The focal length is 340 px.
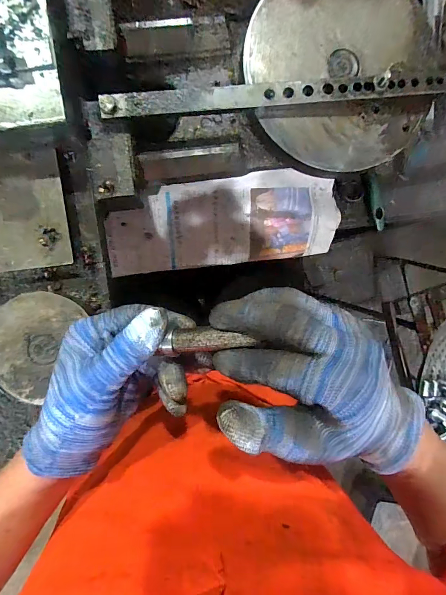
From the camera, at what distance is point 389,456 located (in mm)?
208

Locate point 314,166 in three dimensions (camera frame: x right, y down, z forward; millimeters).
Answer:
(89, -128, 341)

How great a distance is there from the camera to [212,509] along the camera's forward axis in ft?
0.754

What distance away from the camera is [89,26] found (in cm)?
30.8

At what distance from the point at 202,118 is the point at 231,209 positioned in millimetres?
114

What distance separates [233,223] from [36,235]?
23.9 cm

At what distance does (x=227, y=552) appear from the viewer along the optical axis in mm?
191

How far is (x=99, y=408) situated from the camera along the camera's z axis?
0.201 metres

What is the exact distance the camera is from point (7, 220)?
293 millimetres

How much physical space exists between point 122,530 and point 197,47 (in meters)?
0.422

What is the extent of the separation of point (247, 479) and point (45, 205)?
0.284m

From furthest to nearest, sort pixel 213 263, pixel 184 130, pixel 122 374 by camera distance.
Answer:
pixel 213 263 > pixel 184 130 > pixel 122 374

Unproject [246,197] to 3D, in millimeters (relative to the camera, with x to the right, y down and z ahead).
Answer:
(29, -127, 437)

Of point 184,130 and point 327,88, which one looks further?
point 184,130

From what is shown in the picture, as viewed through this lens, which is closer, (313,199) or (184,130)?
(184,130)

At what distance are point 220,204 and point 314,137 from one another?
5.56 inches

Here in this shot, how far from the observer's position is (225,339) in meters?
0.204

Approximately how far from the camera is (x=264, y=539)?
202 millimetres

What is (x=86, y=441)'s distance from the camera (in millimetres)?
217

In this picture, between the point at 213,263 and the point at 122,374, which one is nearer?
the point at 122,374

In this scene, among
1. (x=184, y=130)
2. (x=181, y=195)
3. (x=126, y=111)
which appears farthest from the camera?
(x=181, y=195)

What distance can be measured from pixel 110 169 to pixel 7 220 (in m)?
0.101

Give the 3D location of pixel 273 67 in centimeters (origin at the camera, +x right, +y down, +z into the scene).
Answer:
(4.6, -21.3, 32.3)
